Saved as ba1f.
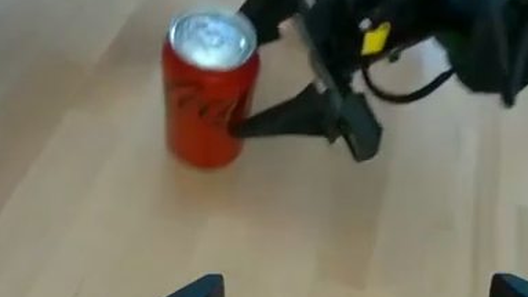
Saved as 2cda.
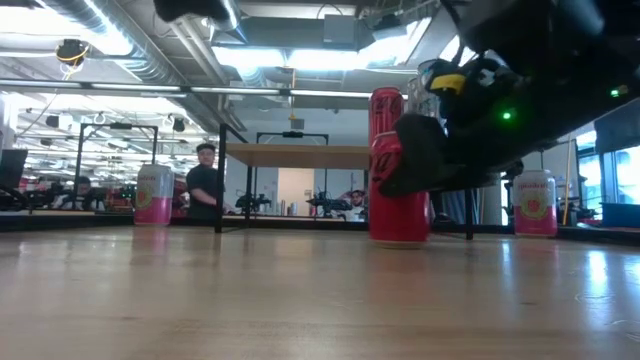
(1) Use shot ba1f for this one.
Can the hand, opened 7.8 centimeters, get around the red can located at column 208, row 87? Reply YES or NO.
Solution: YES.
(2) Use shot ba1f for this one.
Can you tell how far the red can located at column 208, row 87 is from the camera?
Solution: Roughly 28.3 centimeters.
